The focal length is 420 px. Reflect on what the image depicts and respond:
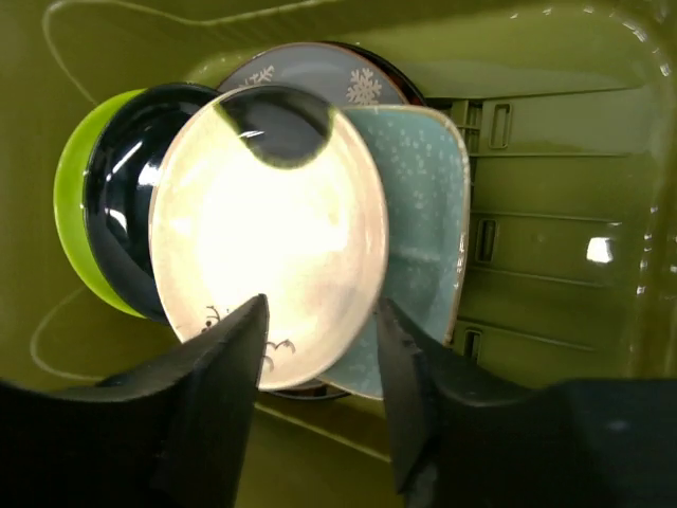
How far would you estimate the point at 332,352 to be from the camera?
7.34 inches

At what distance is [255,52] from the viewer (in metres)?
0.30

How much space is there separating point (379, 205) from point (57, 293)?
9.88 inches

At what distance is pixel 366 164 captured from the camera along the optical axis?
0.18 m

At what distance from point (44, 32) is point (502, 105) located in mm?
281

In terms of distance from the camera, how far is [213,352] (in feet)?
0.30

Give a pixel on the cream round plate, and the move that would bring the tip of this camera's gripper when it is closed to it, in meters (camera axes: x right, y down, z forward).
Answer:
[263, 222], offset (-0.033, -0.036, 0.070)

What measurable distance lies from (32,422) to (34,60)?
310 millimetres

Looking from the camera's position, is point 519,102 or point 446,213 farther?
point 519,102

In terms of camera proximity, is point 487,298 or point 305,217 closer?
point 305,217

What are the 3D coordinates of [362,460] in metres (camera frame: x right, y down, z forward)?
(0.012, 0.105, 0.216)

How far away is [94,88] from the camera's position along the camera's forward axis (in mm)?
291

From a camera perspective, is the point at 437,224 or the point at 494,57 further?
the point at 494,57

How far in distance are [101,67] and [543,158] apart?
0.29 meters

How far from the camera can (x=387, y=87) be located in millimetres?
218

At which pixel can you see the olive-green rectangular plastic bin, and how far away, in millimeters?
[529,65], 215 millimeters

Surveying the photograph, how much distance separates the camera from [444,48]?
23.7 centimetres

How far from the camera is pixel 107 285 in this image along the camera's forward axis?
0.28 m

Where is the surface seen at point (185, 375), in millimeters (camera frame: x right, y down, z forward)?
(-29, 22, 78)
